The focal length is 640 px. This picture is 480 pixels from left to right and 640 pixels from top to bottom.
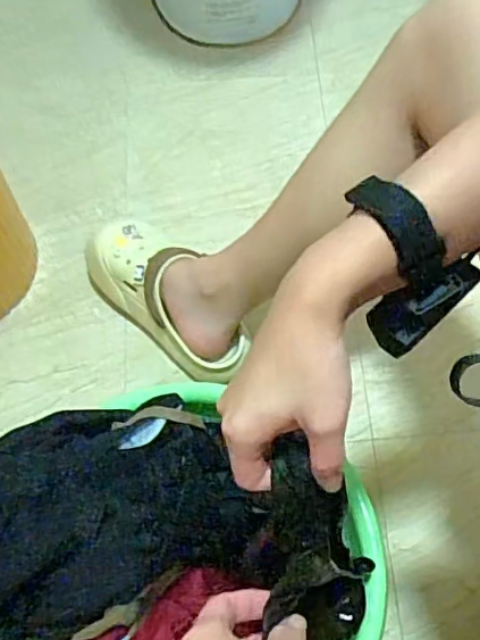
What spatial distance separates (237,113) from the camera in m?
0.984

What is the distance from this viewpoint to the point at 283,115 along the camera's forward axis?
98.0 centimetres

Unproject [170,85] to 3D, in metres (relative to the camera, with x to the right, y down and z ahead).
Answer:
(-0.098, -0.347, 1.002)

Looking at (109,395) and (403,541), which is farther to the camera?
(109,395)

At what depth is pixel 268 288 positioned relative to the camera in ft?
2.360

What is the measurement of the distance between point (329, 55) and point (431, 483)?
2.212 feet

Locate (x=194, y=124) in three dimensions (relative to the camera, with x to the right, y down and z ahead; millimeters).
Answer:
(-61, -285, 980)

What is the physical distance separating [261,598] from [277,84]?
826 millimetres

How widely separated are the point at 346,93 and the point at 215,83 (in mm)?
201

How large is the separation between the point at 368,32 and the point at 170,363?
0.640 metres

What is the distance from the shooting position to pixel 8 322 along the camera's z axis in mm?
841

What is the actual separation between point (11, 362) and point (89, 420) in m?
0.241

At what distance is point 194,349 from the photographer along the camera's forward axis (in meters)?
0.755

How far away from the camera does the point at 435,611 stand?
667mm

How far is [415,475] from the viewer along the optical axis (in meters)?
0.742

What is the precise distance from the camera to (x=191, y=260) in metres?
0.749

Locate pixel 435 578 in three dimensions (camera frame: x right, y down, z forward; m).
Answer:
(0.219, 0.287, 0.681)

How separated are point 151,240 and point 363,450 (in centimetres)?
36.2

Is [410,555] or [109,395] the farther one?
[109,395]

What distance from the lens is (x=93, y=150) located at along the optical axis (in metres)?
0.964
